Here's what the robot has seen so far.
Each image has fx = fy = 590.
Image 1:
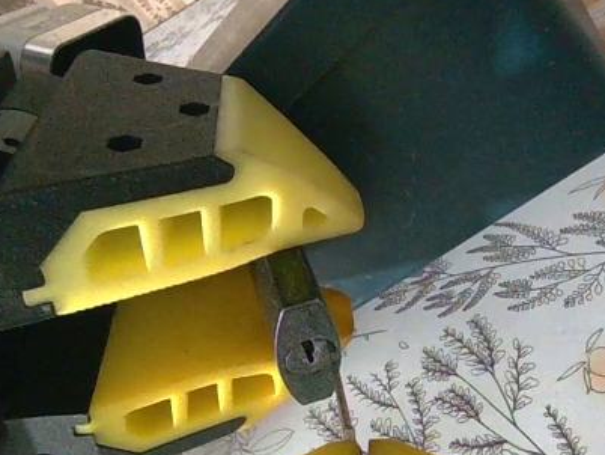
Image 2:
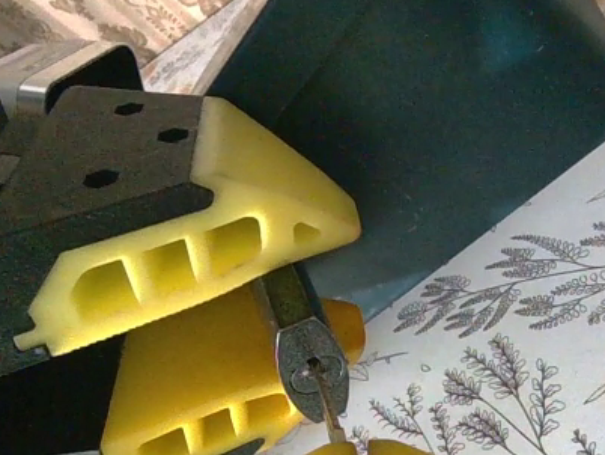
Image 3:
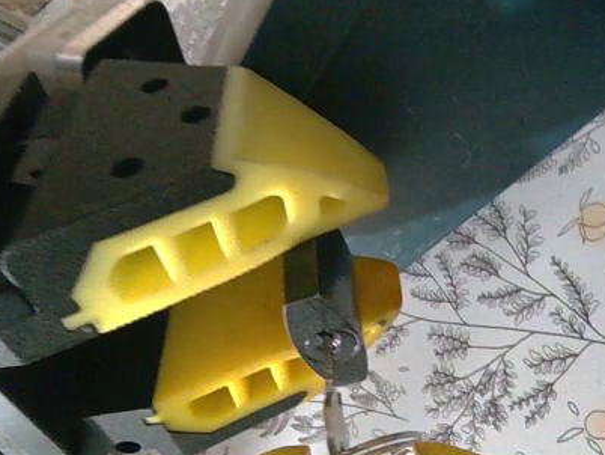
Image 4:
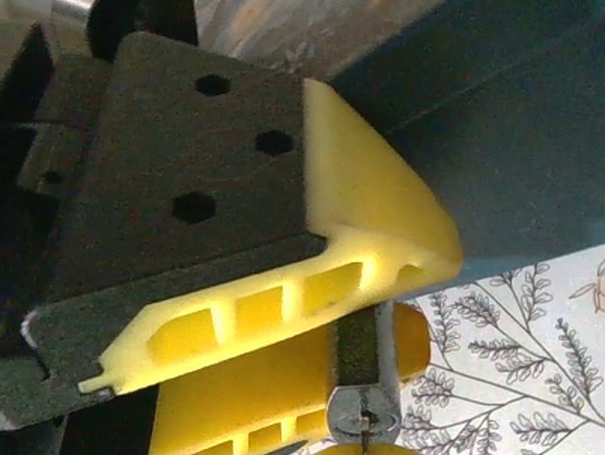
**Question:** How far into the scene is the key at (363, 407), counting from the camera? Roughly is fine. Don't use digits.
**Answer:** Ninety-eight millimetres.

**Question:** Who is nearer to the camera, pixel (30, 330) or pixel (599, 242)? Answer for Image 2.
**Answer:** Pixel (30, 330).

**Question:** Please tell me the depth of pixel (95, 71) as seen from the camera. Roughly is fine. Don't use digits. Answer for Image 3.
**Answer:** One hundred thirty-four millimetres.

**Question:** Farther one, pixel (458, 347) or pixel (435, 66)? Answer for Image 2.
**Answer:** Pixel (458, 347).

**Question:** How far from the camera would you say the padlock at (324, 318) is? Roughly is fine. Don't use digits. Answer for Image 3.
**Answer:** One hundred eleven millimetres.

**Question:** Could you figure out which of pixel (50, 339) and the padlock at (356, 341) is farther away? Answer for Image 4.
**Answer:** The padlock at (356, 341).

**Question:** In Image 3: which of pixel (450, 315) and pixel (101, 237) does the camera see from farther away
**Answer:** Pixel (450, 315).

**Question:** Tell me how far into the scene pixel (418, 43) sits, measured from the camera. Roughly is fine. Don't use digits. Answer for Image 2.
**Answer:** One hundred fourteen millimetres.

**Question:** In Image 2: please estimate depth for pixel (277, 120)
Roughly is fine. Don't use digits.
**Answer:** One hundred twenty-nine millimetres.

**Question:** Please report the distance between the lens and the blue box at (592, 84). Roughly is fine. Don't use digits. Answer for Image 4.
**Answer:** Eighty-seven millimetres.

